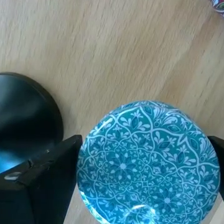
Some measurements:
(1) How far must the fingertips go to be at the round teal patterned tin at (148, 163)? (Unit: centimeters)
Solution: 2.7 cm
